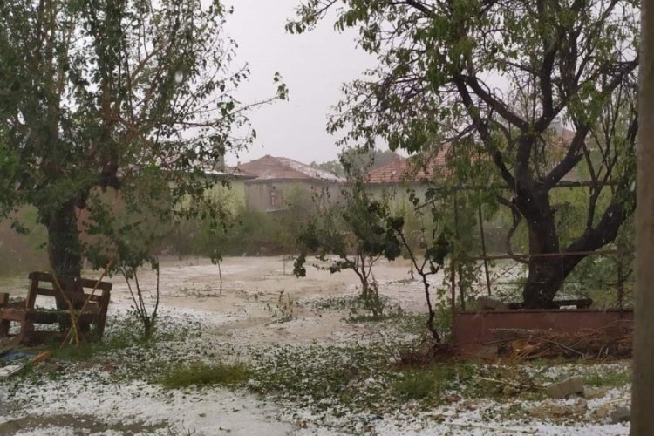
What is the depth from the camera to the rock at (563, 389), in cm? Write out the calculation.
Opposite edges: (546, 390), (583, 385)
Real span parallel to the image plane ≈ 27.9 cm
Span in the image = √((583 - 546)² + (390 - 385)²) = 37 px
Focal length ≈ 650 px
Distance from the camera = focal length × real span / span in the image = 650 × 27.9 / 37 = 490.1 cm
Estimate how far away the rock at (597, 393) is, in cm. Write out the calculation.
Opposite edges: (584, 394), (607, 392)
Real span parallel to the image plane ≈ 17.5 cm
Span in the image = √((607 - 584)² + (394 - 392)²) = 23 px
Distance from the camera = focal length × real span / span in the image = 650 × 17.5 / 23 = 494.6 cm
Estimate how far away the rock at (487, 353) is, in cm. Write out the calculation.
Opposite edges: (477, 352), (497, 352)
Real span parallel to the image plane ≈ 20.3 cm
Span in the image = 497 - 477 = 20 px
Distance from the camera = focal length × real span / span in the image = 650 × 20.3 / 20 = 659.8 cm
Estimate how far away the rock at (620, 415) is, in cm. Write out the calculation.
Opposite edges: (610, 414), (631, 414)
Real span parallel to the image plane ≈ 13.6 cm
Span in the image = 631 - 610 = 21 px
Distance from the camera = focal length × real span / span in the image = 650 × 13.6 / 21 = 421.0 cm
